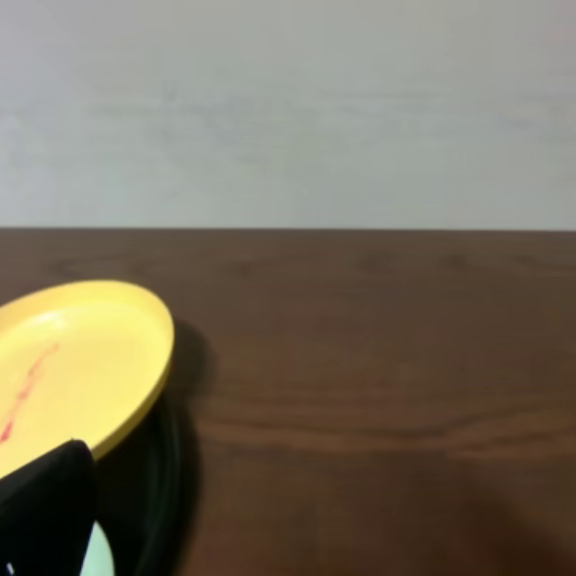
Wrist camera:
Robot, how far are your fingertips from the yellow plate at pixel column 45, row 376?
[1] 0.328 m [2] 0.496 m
[1]
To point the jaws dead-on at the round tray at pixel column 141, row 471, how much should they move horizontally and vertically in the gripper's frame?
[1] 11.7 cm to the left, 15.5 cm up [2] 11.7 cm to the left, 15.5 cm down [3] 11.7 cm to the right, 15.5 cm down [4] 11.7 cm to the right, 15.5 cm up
[2]
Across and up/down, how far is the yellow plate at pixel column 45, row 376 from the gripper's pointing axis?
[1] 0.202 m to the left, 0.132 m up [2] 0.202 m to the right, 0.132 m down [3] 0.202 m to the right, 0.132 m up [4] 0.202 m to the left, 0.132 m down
[4]
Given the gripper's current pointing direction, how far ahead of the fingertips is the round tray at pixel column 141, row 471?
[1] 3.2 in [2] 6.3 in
[2]
